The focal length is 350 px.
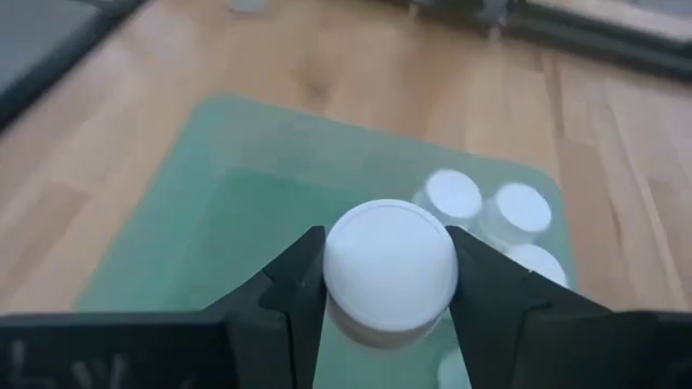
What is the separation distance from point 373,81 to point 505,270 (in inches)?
12.95

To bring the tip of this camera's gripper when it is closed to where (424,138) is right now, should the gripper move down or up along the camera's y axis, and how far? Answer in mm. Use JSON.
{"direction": "up", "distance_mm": 75}

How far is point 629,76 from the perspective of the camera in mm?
456

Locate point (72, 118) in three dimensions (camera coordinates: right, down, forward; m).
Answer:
(-0.230, -0.067, 0.291)

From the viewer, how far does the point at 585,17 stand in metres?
0.47

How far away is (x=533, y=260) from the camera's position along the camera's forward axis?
0.20 metres

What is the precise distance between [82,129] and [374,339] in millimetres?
316

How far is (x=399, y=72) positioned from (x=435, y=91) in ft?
0.15

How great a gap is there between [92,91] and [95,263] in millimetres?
171

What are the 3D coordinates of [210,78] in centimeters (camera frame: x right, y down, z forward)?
(-13.3, -11.7, 34.0)

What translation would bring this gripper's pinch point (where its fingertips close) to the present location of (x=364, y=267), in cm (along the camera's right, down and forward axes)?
(-0.6, -0.1, -2.2)

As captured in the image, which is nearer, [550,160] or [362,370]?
[362,370]

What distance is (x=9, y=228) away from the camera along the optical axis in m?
0.23

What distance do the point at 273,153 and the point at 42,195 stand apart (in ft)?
0.55

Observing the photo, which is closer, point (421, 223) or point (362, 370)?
point (421, 223)

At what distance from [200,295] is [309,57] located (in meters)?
0.27

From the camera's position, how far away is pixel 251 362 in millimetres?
46

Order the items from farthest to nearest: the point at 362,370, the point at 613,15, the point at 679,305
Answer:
the point at 613,15
the point at 679,305
the point at 362,370

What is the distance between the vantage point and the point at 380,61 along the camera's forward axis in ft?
1.29

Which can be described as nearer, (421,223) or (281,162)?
(421,223)

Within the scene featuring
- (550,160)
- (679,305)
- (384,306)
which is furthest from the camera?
(550,160)

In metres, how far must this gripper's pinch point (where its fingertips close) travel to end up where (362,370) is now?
0.14

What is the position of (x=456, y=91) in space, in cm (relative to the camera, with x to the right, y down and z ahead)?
(12.2, -11.8, 38.5)

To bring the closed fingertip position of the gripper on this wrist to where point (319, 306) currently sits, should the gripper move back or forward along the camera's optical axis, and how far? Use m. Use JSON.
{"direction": "back", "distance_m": 0.018}

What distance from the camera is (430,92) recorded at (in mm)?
377

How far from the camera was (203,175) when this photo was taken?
27.9 centimetres

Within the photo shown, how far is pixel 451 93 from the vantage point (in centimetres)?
38.1
